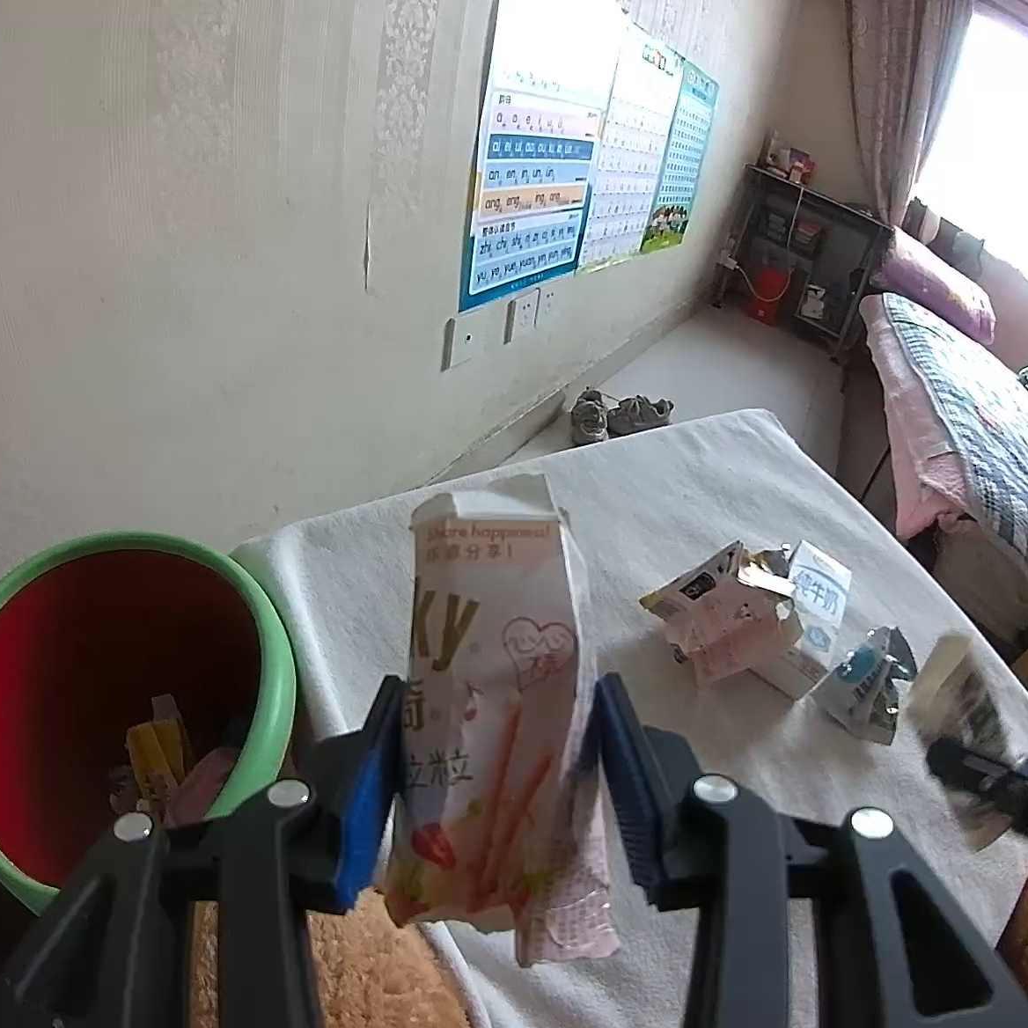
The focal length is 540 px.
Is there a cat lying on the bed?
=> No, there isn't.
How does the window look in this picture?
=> It is overexposed, showing up as a bright white glare.
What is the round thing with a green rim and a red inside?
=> It is a bin with some bits of rubbish in it.
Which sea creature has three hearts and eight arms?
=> The octopus
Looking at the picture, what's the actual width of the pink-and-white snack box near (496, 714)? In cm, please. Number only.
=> 3.5
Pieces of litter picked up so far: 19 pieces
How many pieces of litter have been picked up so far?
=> 19 pieces
